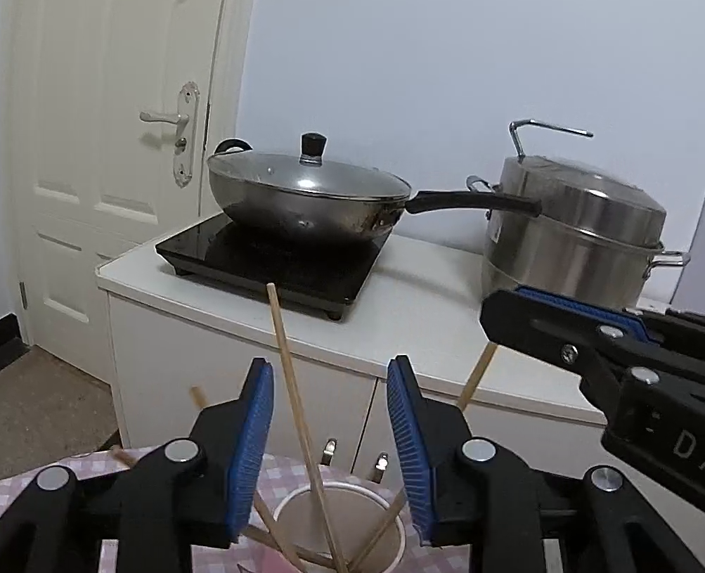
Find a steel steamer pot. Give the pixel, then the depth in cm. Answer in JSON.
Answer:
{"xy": [573, 235], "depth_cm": 51.4}

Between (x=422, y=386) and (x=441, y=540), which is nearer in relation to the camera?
(x=441, y=540)

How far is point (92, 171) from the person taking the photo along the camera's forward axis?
104.4 centimetres

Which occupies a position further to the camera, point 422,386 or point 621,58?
point 621,58

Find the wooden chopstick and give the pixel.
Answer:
[303, 432]

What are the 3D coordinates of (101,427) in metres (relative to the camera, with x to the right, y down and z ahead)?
(-0.798, 0.467, 1.181)

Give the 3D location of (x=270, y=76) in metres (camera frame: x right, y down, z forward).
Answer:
(-0.176, -0.455, 0.855)

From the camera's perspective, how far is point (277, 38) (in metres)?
0.818

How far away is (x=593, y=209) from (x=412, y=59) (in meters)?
0.498

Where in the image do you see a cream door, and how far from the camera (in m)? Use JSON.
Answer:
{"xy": [131, 73], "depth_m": 0.910}

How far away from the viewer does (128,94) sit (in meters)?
0.934

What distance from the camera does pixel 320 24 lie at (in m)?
0.790

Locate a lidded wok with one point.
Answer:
[310,189]

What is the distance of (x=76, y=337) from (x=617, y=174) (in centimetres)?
168.1

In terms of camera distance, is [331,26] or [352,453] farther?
[331,26]

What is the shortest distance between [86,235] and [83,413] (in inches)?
23.30

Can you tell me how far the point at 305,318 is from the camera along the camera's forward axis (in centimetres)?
53.5

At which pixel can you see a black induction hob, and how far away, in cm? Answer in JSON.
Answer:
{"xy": [271, 263], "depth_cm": 57.0}

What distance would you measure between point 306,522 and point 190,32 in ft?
3.305

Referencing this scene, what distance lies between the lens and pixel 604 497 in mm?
64

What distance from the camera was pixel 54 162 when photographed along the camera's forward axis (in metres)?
1.065

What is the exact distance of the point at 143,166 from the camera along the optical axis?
1002 millimetres
